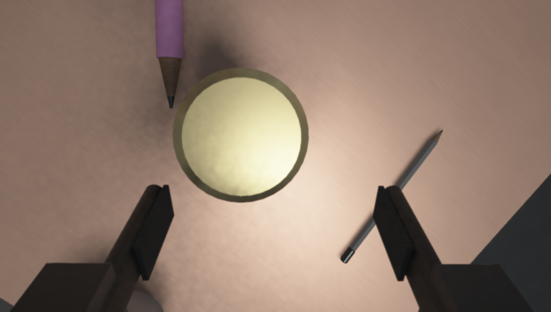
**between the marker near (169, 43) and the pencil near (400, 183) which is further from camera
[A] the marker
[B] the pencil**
B

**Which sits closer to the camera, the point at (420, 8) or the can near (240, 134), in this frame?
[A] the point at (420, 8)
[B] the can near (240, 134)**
B

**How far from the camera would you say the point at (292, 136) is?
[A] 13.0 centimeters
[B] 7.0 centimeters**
A

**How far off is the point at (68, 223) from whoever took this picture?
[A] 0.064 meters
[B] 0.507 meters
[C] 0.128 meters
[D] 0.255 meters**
D

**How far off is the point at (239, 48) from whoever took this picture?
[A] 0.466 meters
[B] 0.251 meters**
B

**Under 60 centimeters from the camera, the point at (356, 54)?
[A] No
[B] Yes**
B

